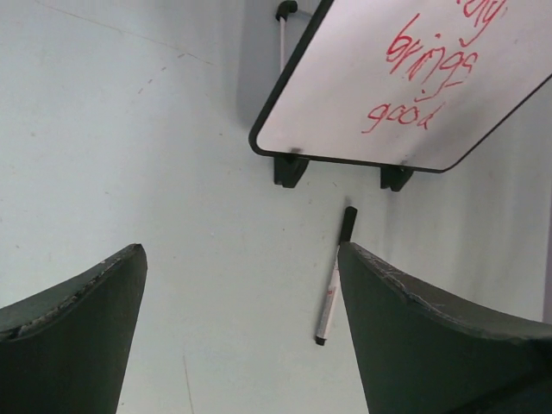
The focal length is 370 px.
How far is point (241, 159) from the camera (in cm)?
32.0
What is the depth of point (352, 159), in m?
0.362
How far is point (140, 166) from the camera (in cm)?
27.3
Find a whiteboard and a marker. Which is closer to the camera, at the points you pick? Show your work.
Whiteboard: pixel (409, 73), depth ≈ 29.5 cm
Marker: pixel (351, 211), depth ≈ 38.2 cm
Depths: 29.5 < 38.2
Closer: whiteboard
